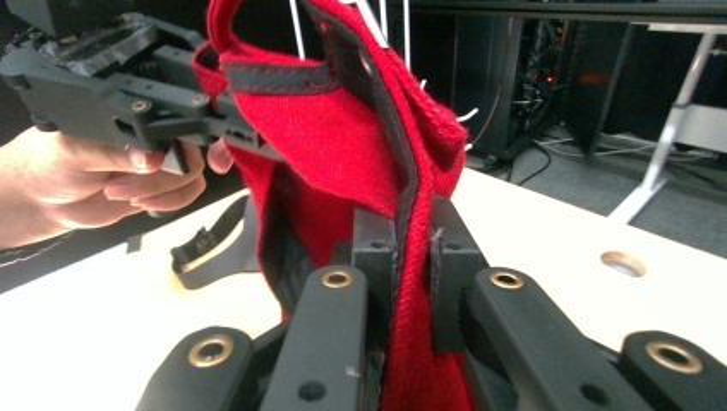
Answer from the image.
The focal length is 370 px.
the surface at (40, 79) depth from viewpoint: 14.8 cm
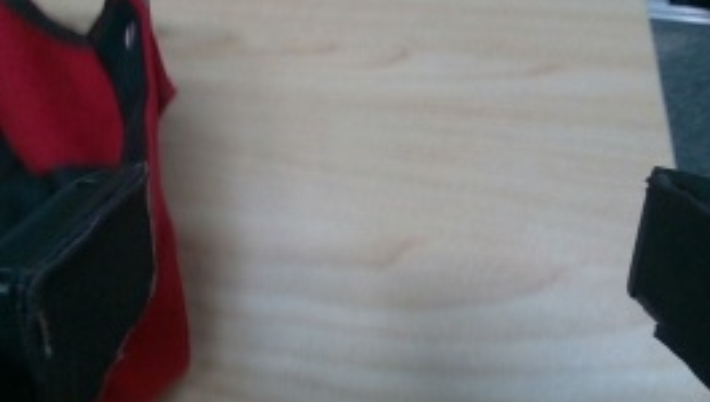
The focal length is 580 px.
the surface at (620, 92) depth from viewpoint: 24.5 cm
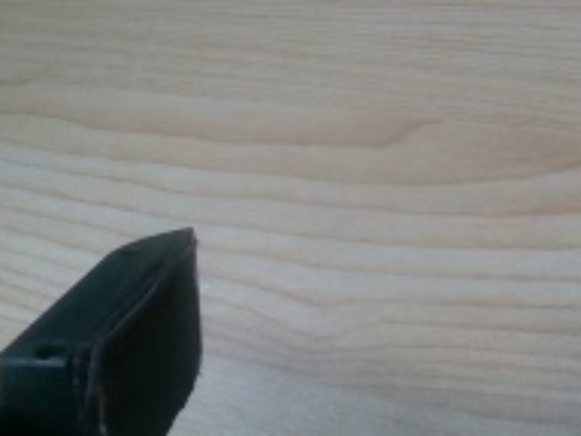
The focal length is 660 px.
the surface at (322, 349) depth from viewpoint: 14.0 cm
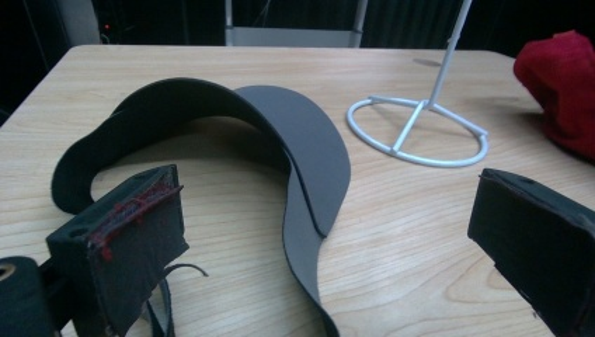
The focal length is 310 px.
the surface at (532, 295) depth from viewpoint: 7.3 cm
